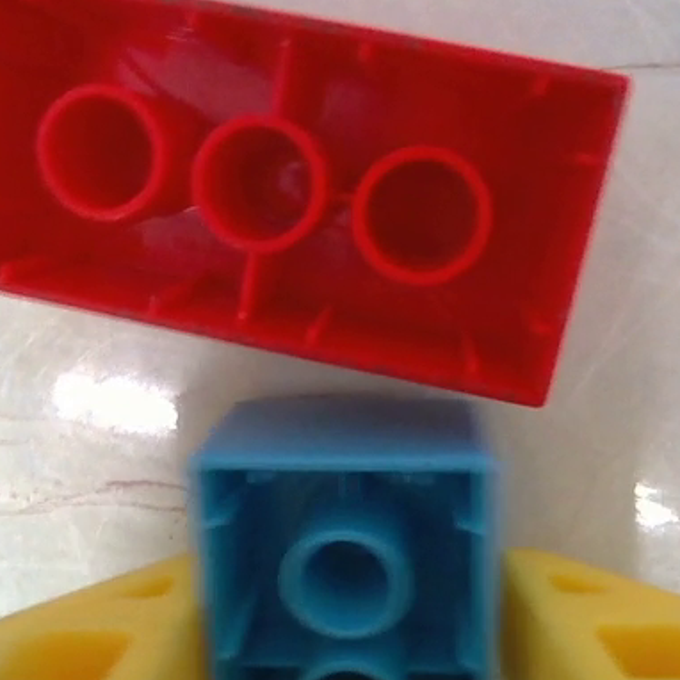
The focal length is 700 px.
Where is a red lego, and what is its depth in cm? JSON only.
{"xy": [335, 255], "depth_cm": 8.5}
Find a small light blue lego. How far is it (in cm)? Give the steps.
Pixel: (390, 593)
Edge pixels: (203, 571), (493, 571)
Apparent size = 493 − 203 = 290 px
True size ≈ 3.1 cm
Depth = focal length × true size ÷ apparent size = 700 × 3.1 ÷ 290 = 7.5 cm
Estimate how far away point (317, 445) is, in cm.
7.6
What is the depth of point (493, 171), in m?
0.081
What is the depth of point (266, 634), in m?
0.082
